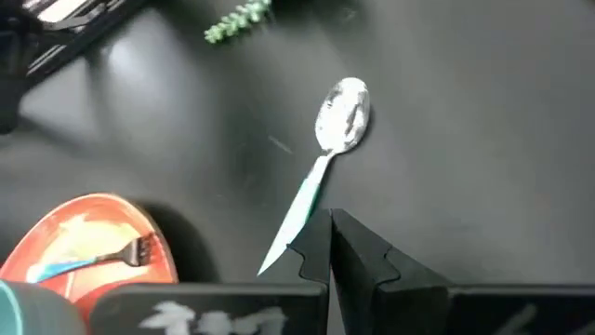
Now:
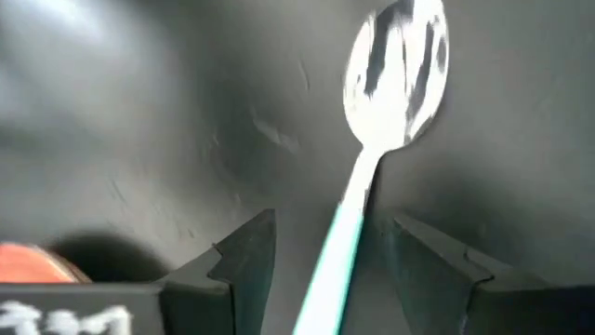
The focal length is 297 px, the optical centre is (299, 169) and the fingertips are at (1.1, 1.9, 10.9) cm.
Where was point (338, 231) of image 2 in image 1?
[303, 193]
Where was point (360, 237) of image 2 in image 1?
[315, 199]
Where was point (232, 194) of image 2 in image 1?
[245, 176]
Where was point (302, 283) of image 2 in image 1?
[277, 224]
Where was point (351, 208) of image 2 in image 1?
[312, 183]
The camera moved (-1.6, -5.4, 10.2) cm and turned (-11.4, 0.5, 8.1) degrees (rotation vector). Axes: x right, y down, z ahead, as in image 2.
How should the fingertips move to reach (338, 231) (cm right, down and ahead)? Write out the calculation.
Same point in image 1: (303, 193)
Lens distortion: small
Without the rotation = (303, 193) rotated by (11.4, -0.5, -8.1) degrees = (300, 133)
Shift in y = 133 − 231 = -98 px
Pixels from centre = 133 − 169 = -36 px
Depth = (focal length × move down − pixels from centre × move ahead) / shift = (297 × (-5.4) − (-36) × 10.2) / (-98) = (-1603.8 − (-367.2)) / (-98) = -1236.6 / (-98) = 12.6 cm
Right of the camera = (x − centre x) × depth / focal length = (338 − 299) × 12.6 / 297 = 1.7 cm
Down from the camera = (y − centre y) × depth / focal length = (231 − 169) × 12.6 / 297 = 2.6 cm
Offset = (right, down, depth) − fingertips = (1.7, 2.6, 12.6) − (1.1, 1.9, 10.9) = (0.6, 0.7, 1.7) cm
If I closed now, would that point be between the fingertips? maybe
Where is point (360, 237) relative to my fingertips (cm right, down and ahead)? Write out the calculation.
Same point in image 1: (315, 199)
Lens distortion: small
Without the rotation = (315, 199) rotated by (11.4, -0.5, -8.1) degrees = (312, 138)
Shift in y = 138 − 237 = -99 px
Pixels from centre = 138 − 169 = -31 px
Depth = (focal length × move down − pixels from centre × move ahead) / shift = (297 × (-5.4) − (-31) × 10.2) / (-99) = (-1603.8 − (-316.2)) / (-99) = -1287.6 / (-99) = 13.0 cm
Right of the camera = (x − centre x) × depth / focal length = (360 − 299) × 13.0 / 297 = 2.7 cm
Down from the camera = (y − centre y) × depth / focal length = (237 − 169) × 13.0 / 297 = 3.0 cm
Offset = (right, down, depth) − fingertips = (2.7, 3.0, 13.0) − (1.1, 1.9, 10.9) = (1.6, 1.1, 2.1) cm
If I closed now, would that point be between the fingertips? maybe
